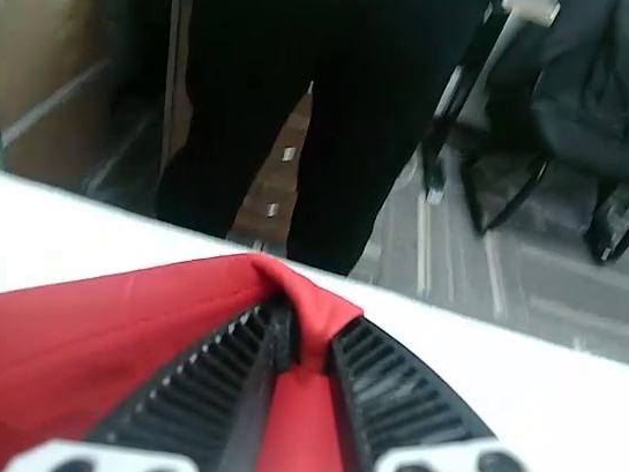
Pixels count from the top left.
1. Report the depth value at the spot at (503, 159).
~182 centimeters
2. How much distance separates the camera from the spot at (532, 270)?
~153 centimeters
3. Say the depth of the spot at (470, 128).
~181 centimeters
